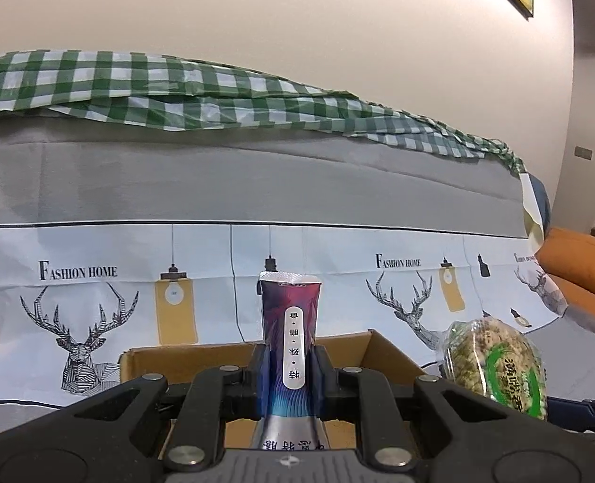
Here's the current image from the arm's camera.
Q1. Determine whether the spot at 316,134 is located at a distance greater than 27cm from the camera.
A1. yep

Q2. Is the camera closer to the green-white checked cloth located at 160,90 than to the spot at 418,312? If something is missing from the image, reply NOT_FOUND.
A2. yep

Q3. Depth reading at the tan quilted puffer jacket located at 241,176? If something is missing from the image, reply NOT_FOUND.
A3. NOT_FOUND

